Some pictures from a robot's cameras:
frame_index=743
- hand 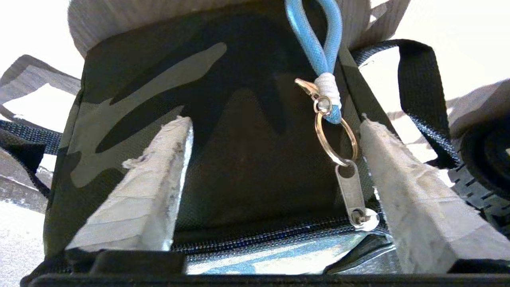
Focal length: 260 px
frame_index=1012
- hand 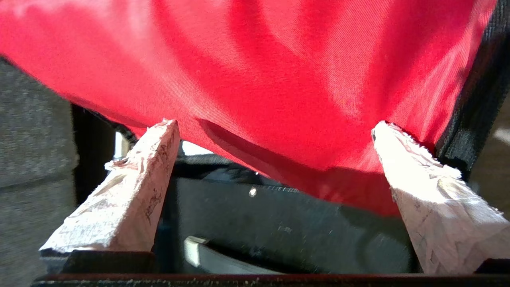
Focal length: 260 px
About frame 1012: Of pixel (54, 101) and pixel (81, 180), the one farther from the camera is pixel (81, 180).
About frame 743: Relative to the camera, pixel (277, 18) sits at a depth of seventeen centimetres.
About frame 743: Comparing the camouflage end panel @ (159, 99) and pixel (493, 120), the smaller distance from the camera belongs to the camouflage end panel @ (159, 99).
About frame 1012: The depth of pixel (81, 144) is sixty centimetres.
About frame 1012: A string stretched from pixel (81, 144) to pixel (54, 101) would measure twelve centimetres.
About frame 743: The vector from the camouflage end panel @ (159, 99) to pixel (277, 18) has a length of ten centimetres.
